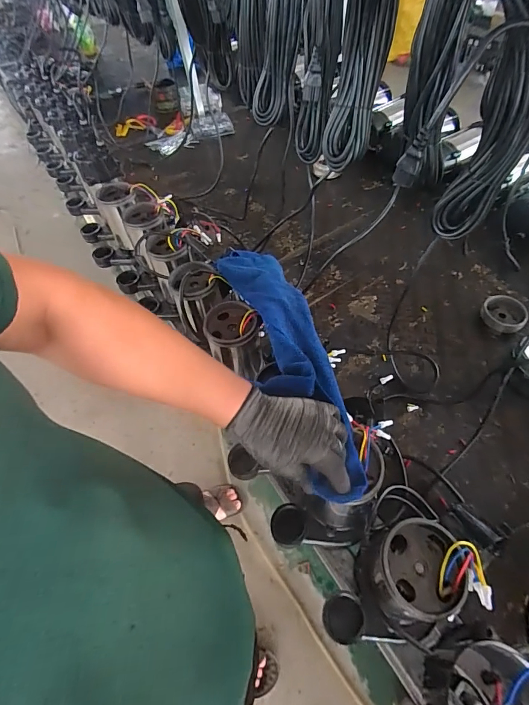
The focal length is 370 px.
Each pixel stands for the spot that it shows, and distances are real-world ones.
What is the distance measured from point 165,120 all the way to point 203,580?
1.66m

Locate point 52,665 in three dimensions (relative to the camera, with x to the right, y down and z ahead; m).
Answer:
(-0.107, 0.157, 0.224)

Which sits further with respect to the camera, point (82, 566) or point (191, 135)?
point (191, 135)

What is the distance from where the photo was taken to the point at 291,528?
1.945ft

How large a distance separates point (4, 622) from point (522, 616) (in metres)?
0.63

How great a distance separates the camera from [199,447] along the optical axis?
1.53m

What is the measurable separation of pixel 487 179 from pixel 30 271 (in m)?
0.51

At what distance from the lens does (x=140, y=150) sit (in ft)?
4.33

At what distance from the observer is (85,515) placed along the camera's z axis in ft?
0.86

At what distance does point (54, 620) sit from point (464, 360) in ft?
2.47

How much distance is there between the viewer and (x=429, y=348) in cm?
77.9

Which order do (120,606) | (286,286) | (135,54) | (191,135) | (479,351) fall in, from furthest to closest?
1. (135,54)
2. (191,135)
3. (479,351)
4. (286,286)
5. (120,606)

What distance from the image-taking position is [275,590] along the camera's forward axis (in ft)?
4.18

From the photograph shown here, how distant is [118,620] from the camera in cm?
25.9

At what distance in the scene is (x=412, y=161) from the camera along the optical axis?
36.0 centimetres

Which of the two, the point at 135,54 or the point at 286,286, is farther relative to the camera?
the point at 135,54

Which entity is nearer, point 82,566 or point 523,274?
point 82,566

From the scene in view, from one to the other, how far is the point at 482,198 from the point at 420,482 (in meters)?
0.47

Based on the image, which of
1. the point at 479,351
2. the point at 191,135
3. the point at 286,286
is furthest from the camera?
the point at 191,135

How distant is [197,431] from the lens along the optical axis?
5.068ft

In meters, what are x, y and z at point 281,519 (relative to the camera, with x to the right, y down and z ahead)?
(0.032, 0.242, 0.599)

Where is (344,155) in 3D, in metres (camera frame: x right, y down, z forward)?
(0.126, -0.309, 0.521)
